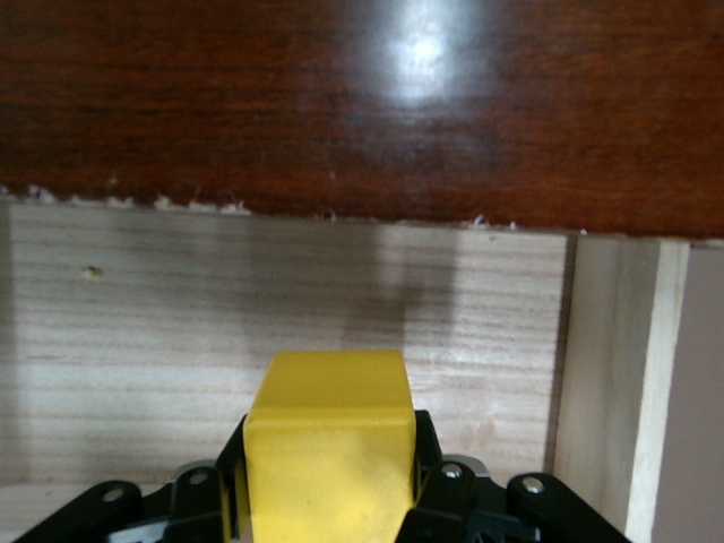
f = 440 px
how far away is the tray floor near (283, 293) from the camera in this shot
No need to be exact.
0.18 metres
How far away from the viewer does the yellow block near (328, 447) sit? No need to be exact.
0.12 metres
What distance separates the tray floor near (283, 293) from the yellow block near (328, 447)? No need to be exact.
0.08 metres
Distance between the point at (97, 477) and the point at (83, 248) please
No need to be exact.
0.10 metres
How far does the point at (629, 444) lie from the point of view of this shot? No need to be exact.
0.14 metres
How far from the camera would you say the point at (97, 477) is? No need to be exact.
0.19 metres
